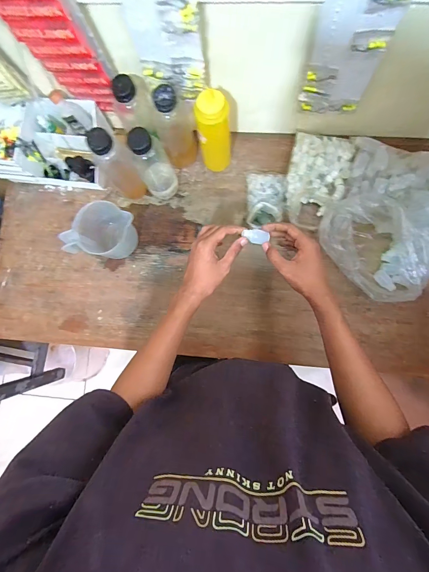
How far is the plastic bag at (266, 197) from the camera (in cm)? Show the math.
Endpoints: (259, 173), (259, 227)
Real size ≈ 11.3 cm
Apparent size = 227 - 173 = 54 px
Focal length ≈ 300 px
Distance = focal length * real size / apparent size = 300 * 11.3 / 54 = 62.8 cm
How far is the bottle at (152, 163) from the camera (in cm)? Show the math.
Endpoints: (134, 127), (170, 198)
Real size ≈ 15.1 cm
Apparent size = sqrt((170 - 134)^2 + (198 - 127)^2) = 80 px
Distance = focal length * real size / apparent size = 300 * 15.1 / 80 = 56.6 cm
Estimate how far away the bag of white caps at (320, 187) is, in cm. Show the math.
Endpoints: (328, 136), (305, 229)
Real size ≈ 20.0 cm
Apparent size = sqrt((328 - 305)^2 + (229 - 136)^2) = 96 px
Distance = focal length * real size / apparent size = 300 * 20.0 / 96 = 62.5 cm
